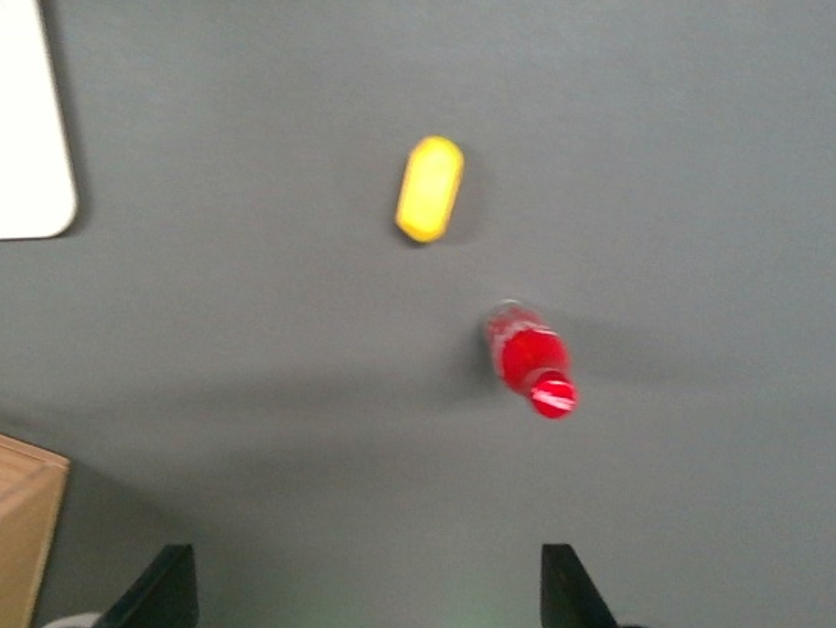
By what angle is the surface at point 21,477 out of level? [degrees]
89 degrees.
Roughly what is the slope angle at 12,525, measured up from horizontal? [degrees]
89 degrees.
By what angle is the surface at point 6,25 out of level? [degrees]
1 degree.
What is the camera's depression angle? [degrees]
77 degrees.
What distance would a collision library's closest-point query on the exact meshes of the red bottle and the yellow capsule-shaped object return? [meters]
0.08 metres.
